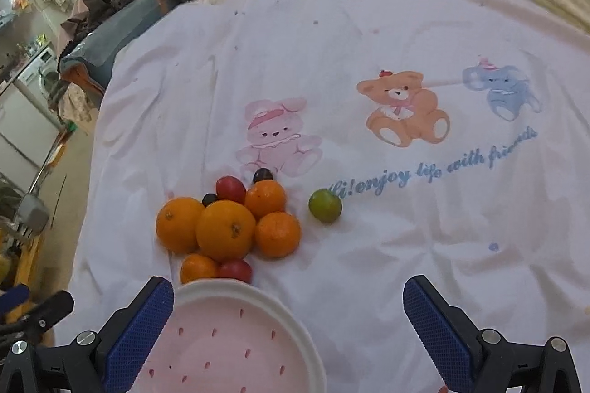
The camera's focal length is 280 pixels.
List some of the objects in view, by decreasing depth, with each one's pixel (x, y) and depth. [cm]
- dark purple grape: [263, 173]; 32.5 cm
- red round fruit: [227, 187]; 31.0 cm
- orange fruit: [265, 197]; 28.4 cm
- orange fruit: [176, 222]; 27.7 cm
- green round fruit: [323, 205]; 26.5 cm
- orange fruit: [277, 235]; 26.0 cm
- orange fruit: [225, 229]; 26.0 cm
- orange fruit: [194, 266]; 26.0 cm
- red round fruit: [240, 270]; 25.8 cm

